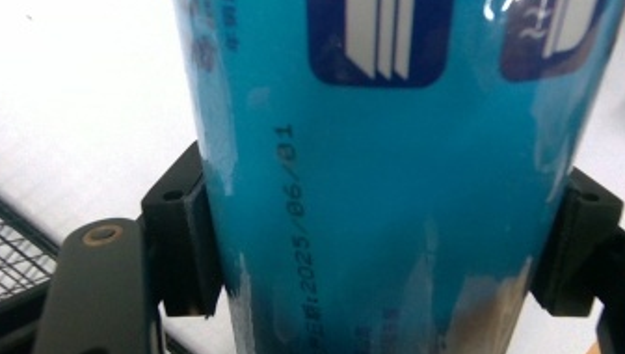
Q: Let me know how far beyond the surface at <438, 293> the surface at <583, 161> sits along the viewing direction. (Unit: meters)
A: 0.159
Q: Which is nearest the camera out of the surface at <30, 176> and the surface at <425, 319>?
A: surface at <425, 319>
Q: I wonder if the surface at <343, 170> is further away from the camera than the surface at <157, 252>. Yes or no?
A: no
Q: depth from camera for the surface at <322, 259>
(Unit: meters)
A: 0.061
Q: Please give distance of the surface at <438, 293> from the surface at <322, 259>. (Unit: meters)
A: 0.020
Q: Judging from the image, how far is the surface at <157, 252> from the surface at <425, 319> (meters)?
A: 0.051
